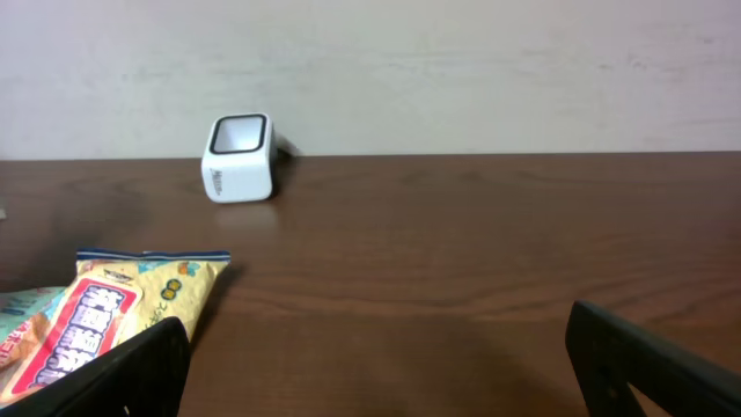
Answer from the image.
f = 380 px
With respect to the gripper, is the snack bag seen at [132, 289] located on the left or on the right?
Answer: left
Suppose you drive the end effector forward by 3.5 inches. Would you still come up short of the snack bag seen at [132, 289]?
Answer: yep
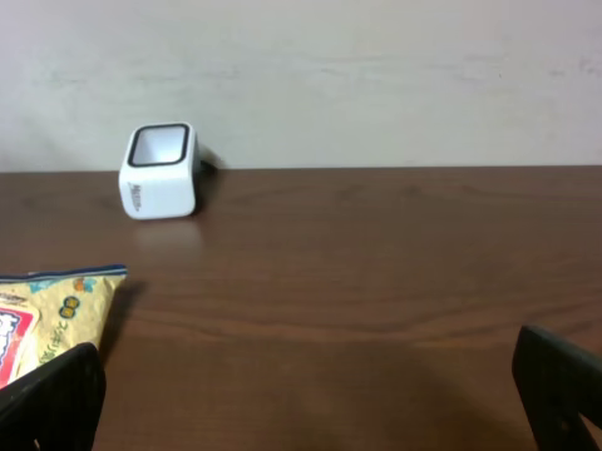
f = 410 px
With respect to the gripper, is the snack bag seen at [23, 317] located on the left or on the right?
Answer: left
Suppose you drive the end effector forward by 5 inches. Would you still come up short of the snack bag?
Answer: yep
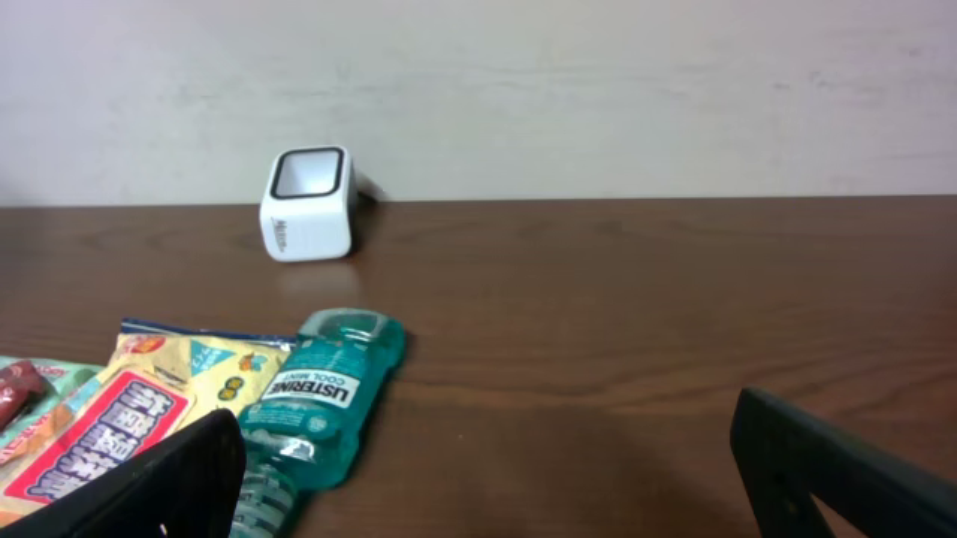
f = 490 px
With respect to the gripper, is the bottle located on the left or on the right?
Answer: left
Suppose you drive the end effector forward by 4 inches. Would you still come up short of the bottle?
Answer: yep
